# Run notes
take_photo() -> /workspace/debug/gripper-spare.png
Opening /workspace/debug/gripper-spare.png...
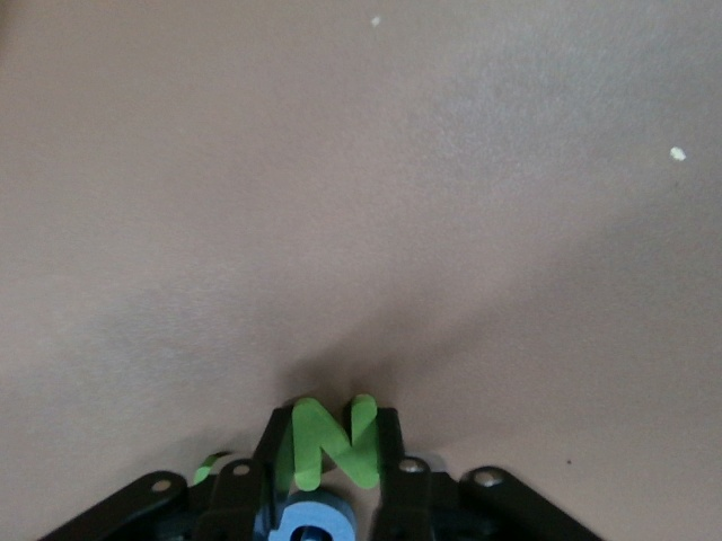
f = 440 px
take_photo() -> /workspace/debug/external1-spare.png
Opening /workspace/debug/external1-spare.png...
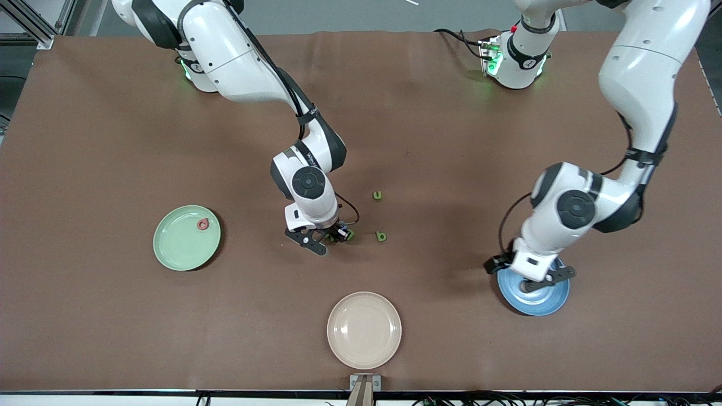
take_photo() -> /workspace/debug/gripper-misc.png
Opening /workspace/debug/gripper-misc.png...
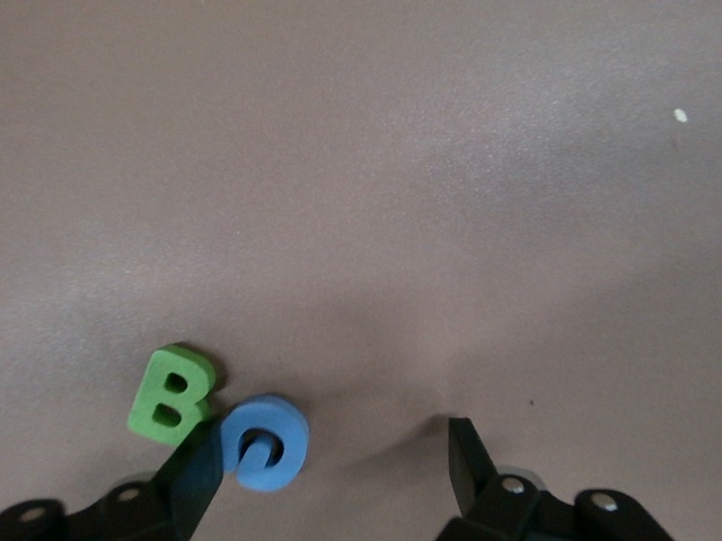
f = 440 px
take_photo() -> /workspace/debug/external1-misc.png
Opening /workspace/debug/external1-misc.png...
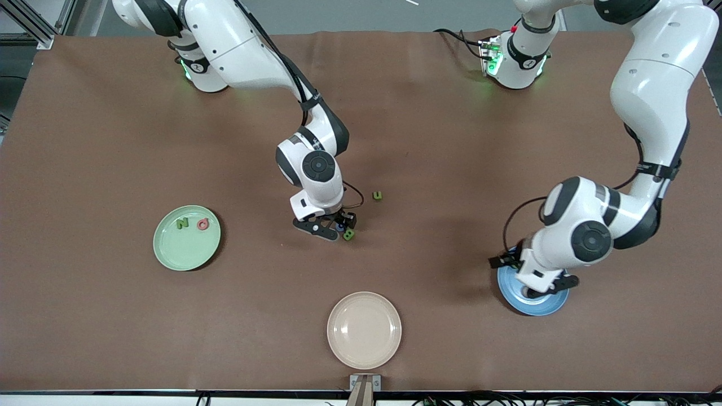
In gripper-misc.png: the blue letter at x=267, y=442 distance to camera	5.9 inches
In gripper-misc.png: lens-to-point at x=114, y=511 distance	3.9 inches
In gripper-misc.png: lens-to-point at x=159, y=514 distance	3.9 inches
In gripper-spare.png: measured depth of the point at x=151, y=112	6.0 inches
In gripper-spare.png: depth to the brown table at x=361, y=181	5.9 inches
